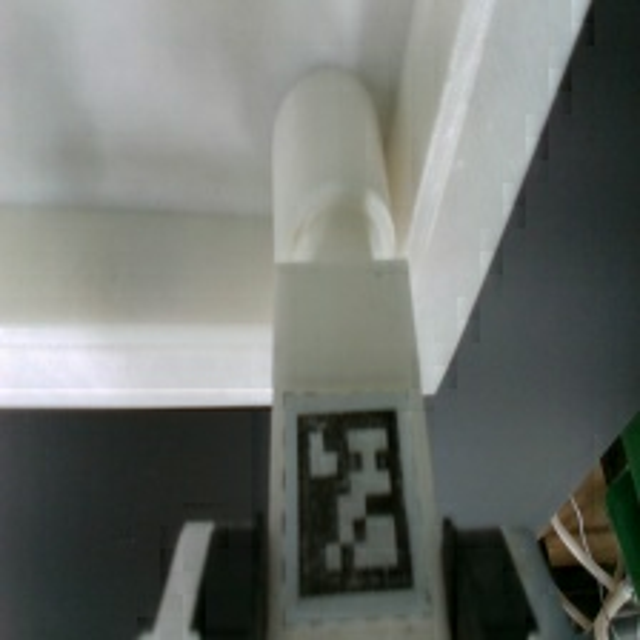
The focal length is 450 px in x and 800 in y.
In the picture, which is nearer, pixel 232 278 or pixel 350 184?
pixel 350 184

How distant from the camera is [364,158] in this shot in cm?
11.5

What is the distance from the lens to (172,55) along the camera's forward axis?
117 mm

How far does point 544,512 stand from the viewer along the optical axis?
31.0cm

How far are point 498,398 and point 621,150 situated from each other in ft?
0.306

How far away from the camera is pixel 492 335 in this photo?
0.200 meters

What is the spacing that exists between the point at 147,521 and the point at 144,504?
0.013 metres

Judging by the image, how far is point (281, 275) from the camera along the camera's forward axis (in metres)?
0.086

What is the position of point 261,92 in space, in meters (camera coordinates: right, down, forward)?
(-0.017, -0.035, 0.125)

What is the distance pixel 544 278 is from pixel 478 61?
105mm

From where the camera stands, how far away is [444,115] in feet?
0.336

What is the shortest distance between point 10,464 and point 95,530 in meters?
0.056

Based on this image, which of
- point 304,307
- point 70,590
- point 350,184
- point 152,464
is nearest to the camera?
point 304,307

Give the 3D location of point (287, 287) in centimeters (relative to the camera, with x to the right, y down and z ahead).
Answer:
(-0.7, -0.3, 8.5)

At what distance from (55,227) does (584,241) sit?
0.605 feet

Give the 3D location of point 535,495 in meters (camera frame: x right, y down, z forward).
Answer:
(0.136, 0.066, 0.292)

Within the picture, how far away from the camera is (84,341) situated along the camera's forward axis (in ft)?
0.422

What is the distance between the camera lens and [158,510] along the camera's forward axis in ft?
0.834

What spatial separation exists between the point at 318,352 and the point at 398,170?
0.057m

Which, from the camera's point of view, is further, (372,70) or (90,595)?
(90,595)

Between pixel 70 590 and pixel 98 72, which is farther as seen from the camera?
pixel 70 590

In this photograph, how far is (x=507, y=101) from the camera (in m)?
0.103

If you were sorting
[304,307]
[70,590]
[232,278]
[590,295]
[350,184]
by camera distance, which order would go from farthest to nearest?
[70,590]
[590,295]
[232,278]
[350,184]
[304,307]
